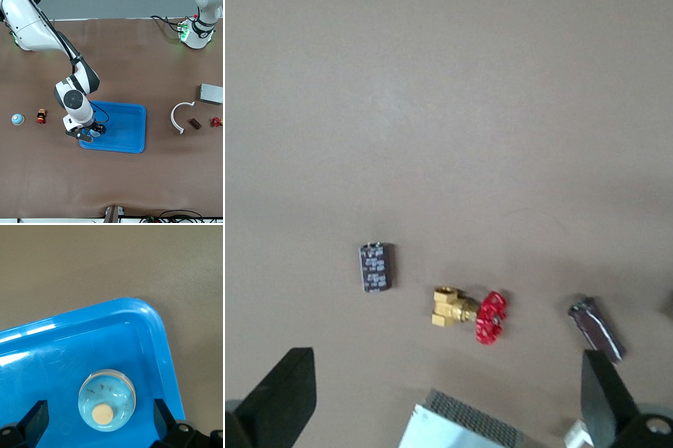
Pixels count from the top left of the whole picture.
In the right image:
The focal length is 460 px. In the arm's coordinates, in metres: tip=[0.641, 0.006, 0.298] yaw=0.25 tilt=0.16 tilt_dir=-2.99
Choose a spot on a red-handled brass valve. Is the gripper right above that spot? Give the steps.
Red-handled brass valve: pixel (471, 312)
Spot straight below the gripper: (514, 242)
Error right in the image ≈ -0.042 m
Error up in the image ≈ -0.066 m
Image right, in the arm's axes = (cos(yaw), sin(yaw)) = (cos(0.25), sin(0.25)) = (0.969, 0.247)
Image up, in the arm's axes = (-sin(yaw), cos(yaw)) = (-0.247, 0.969)
Move = error right · image right + error up · image up = -0.042 · (0.969, 0.247) + (-0.066) · (-0.247, 0.969) = (-0.024, -0.074) m
Target = tip + move = (0.641, 0.006) + (-0.024, -0.074) = (0.617, -0.068) m
Distance to move = √((-0.024)² + (-0.074)²) = 0.078 m
Lined up (within 0.02 m)? 0.078 ≥ 0.02, so no
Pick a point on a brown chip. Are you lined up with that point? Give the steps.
Brown chip: pixel (596, 325)
Spot straight below the gripper: (514, 242)
Error right in the image ≈ 0.078 m
Error up in the image ≈ -0.077 m
Image right, in the arm's axes = (cos(yaw), sin(yaw)) = (cos(0.25), sin(0.25)) = (0.969, 0.247)
Image up, in the arm's axes = (-sin(yaw), cos(yaw)) = (-0.247, 0.969)
Move = error right · image right + error up · image up = 0.078 · (0.969, 0.247) + (-0.077) · (-0.247, 0.969) = (0.095, -0.055) m
Target = tip + move = (0.641, 0.006) + (0.095, -0.055) = (0.736, -0.049) m
Distance to move = √(0.095² + (-0.055)²) = 0.110 m
Lined up (within 0.02 m)? 0.110 ≥ 0.02, so no
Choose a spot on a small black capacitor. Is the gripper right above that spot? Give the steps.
Small black capacitor: pixel (375, 266)
Spot straight below the gripper: (514, 242)
Error right in the image ≈ -0.140 m
Error up in the image ≈ -0.022 m
Image right, in the arm's axes = (cos(yaw), sin(yaw)) = (cos(0.25), sin(0.25)) = (0.969, 0.247)
Image up, in the arm's axes = (-sin(yaw), cos(yaw)) = (-0.247, 0.969)
Move = error right · image right + error up · image up = -0.140 · (0.969, 0.247) + (-0.022) · (-0.247, 0.969) = (-0.130, -0.056) m
Target = tip + move = (0.641, 0.006) + (-0.130, -0.056) = (0.511, -0.050) m
Distance to move = √((-0.130)² + (-0.056)²) = 0.142 m
Lined up (within 0.02 m)? 0.142 ≥ 0.02, so no
